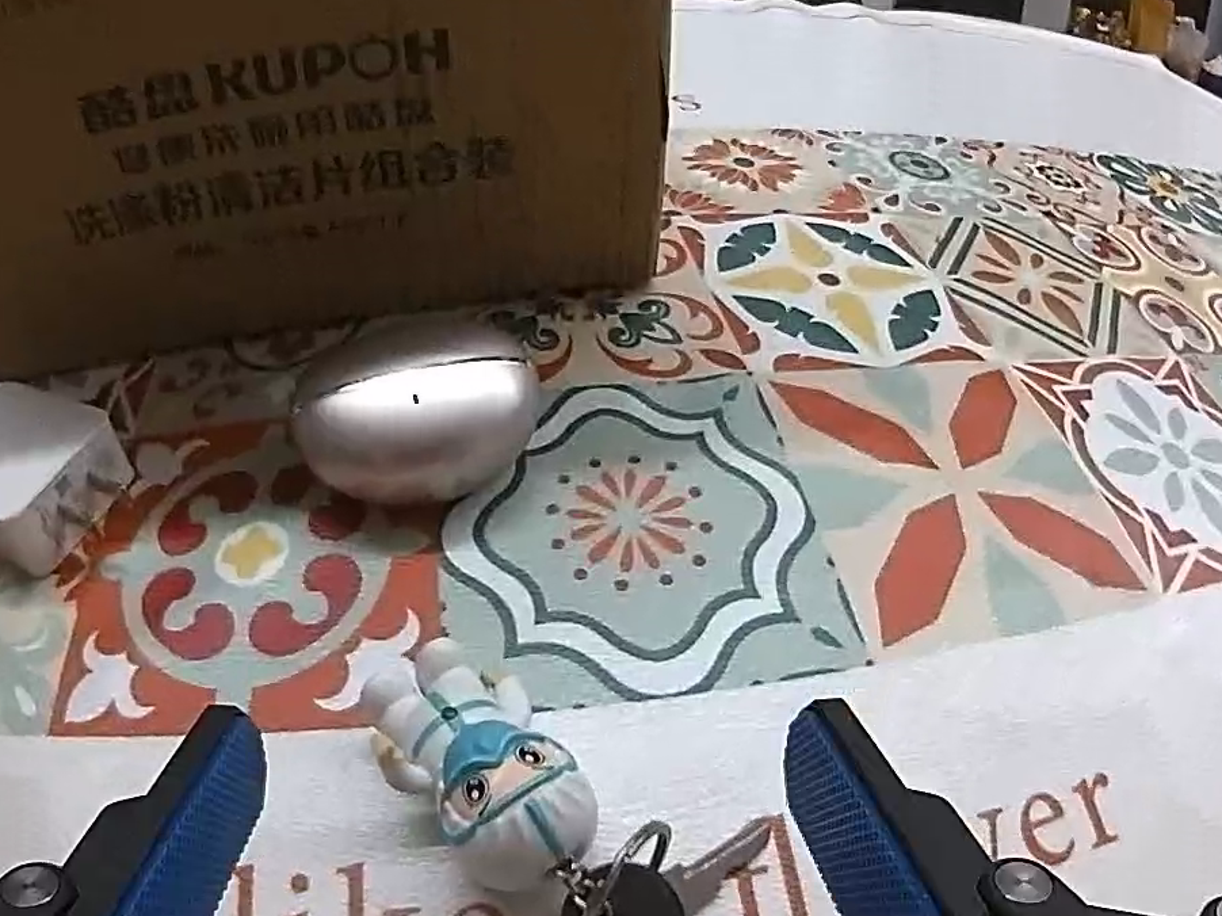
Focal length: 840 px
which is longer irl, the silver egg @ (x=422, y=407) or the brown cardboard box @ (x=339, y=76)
brown cardboard box
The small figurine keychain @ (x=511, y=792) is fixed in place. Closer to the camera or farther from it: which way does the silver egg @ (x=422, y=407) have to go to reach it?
closer
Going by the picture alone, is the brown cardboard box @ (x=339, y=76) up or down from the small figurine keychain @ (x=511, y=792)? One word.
up
